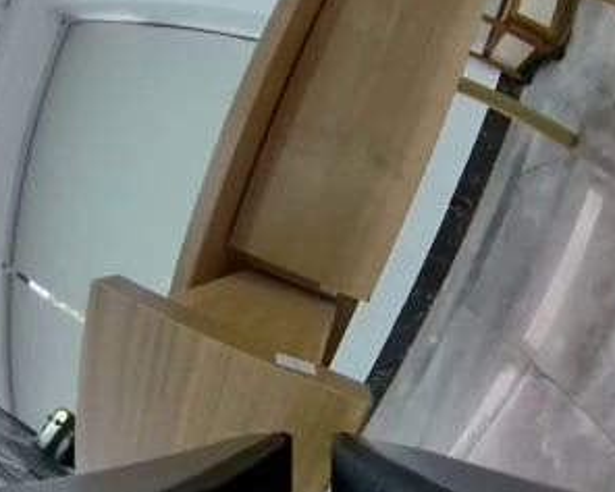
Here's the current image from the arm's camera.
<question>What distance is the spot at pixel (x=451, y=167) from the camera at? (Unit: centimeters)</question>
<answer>Approximately 123.3 centimeters.</answer>
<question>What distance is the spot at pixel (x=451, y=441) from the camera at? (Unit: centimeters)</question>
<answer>Approximately 57.0 centimeters.</answer>
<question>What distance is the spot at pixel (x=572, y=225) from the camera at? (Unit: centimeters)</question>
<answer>Approximately 51.2 centimeters.</answer>
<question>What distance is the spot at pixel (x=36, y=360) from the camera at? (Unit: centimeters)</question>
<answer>Approximately 191.3 centimeters.</answer>
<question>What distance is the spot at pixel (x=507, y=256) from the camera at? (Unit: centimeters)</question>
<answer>Approximately 75.4 centimeters.</answer>
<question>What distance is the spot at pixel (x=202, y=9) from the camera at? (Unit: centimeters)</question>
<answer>Approximately 131.4 centimeters.</answer>
